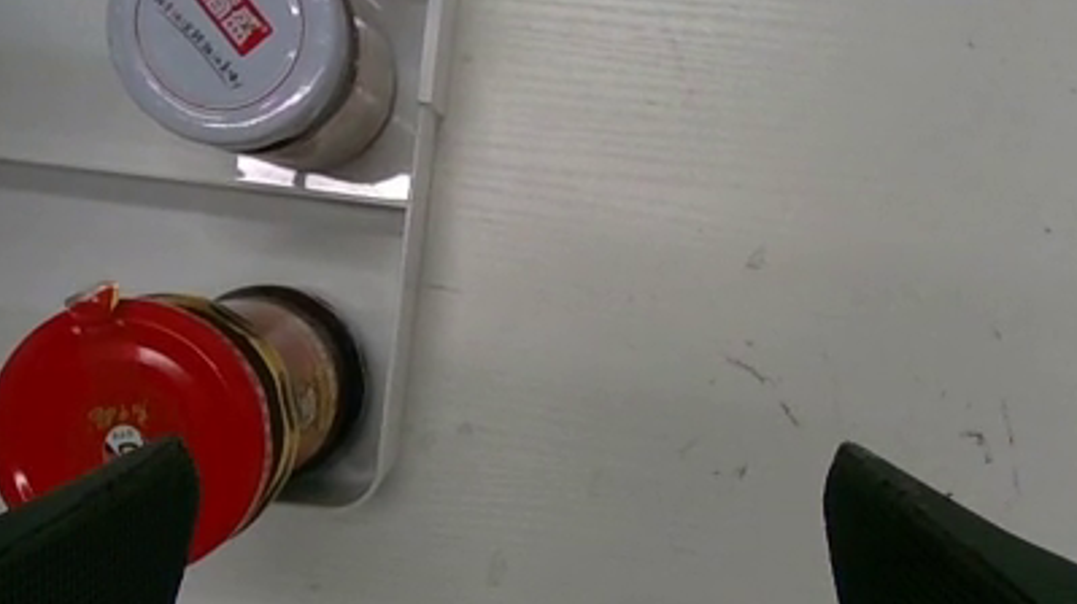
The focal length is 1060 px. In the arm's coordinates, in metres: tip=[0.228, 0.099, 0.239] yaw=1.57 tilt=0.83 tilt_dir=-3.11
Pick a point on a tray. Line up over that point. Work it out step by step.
Tray: at (1, 179)
Going straight down, the gripper lands at: (561, 355)
Gap right in the image ≈ -0.199 m
Gap up in the image ≈ 0.062 m
Image right, in the arm's axes = (cos(yaw), sin(yaw)) = (cos(1.57), sin(1.57)) = (0.001, 1.000)
Image up, in the arm's axes = (-sin(yaw), cos(yaw)) = (-1.000, 0.001)
Move = gap right × image right + gap up × image up = -0.199 × (0.001, 1.000) + 0.062 × (-1.000, 0.001) = (-0.062, -0.199) m
Goal = tip + move = (0.228, 0.099) + (-0.062, -0.199) = (0.166, -0.100) m
Distance to move = √((-0.062)² + (-0.199)²) = 0.208 m
Lined up before moving (within 0.02 m)? 0.208 ≥ 0.02, so no
